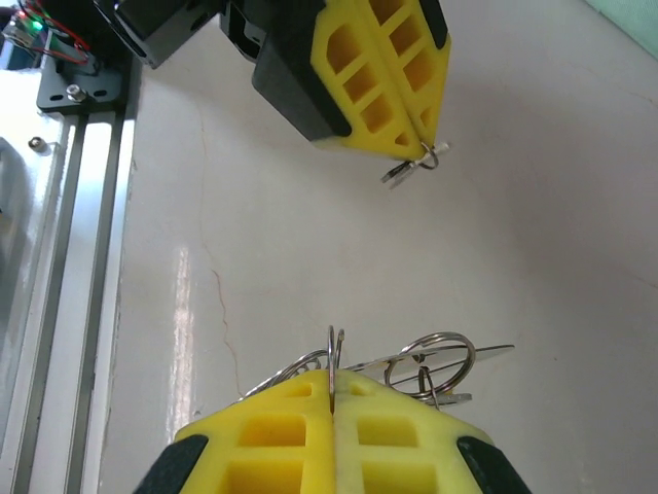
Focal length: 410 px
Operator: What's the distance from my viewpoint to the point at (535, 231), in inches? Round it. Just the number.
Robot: 11
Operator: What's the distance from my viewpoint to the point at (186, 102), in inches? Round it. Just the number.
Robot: 13
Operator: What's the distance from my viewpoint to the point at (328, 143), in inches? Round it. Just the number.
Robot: 5
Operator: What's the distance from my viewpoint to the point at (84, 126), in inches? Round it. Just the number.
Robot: 13
